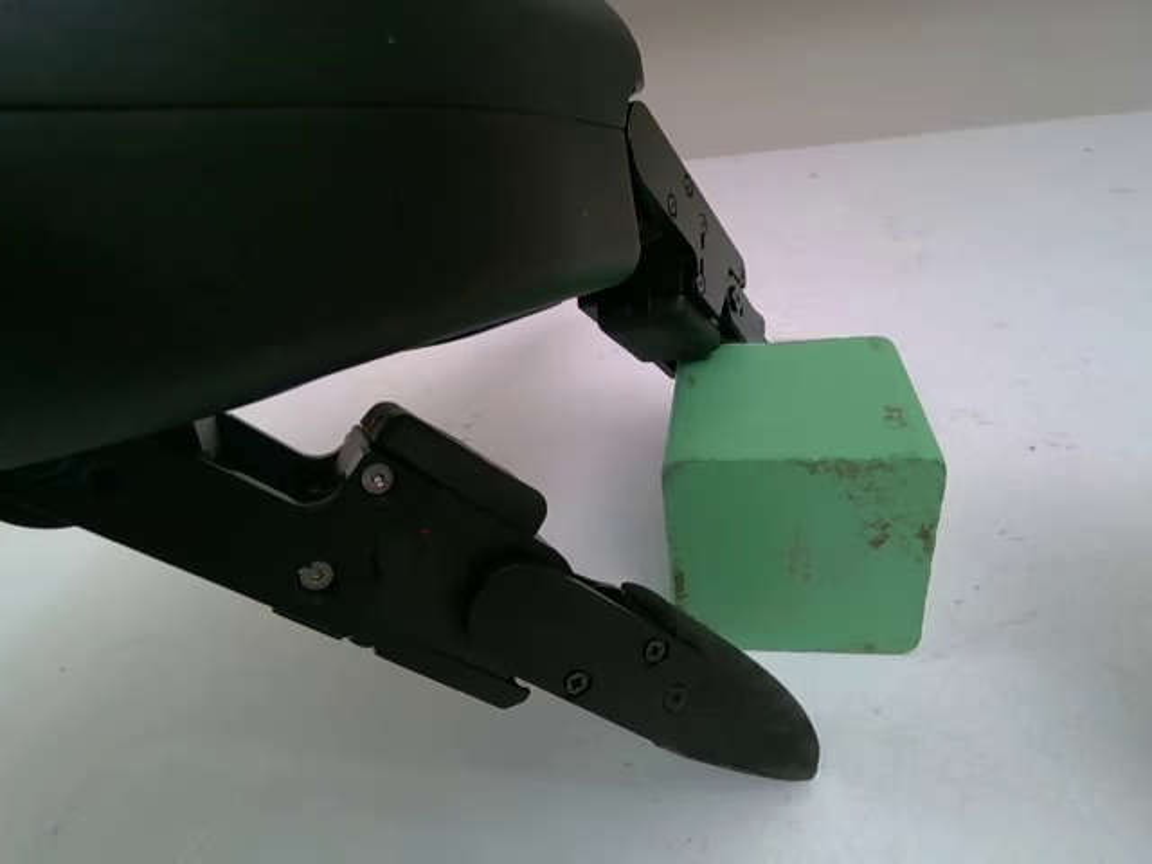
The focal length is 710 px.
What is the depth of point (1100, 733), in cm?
11.1
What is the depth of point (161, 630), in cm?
17.0
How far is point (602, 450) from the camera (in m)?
0.20
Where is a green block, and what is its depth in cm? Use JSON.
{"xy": [805, 463], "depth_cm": 10.7}
